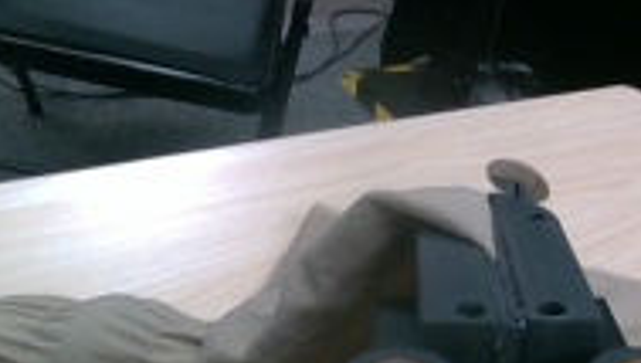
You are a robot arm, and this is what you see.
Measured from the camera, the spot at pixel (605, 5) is 1.5 meters away.
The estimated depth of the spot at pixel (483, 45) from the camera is 1.7 meters.
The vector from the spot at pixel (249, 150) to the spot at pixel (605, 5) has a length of 1.3 meters.
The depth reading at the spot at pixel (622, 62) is 1.5 meters.
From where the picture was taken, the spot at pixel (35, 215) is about 0.4 meters away.
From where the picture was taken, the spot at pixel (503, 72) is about 1.8 meters away.
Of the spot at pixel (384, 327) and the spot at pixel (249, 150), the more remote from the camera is the spot at pixel (249, 150).
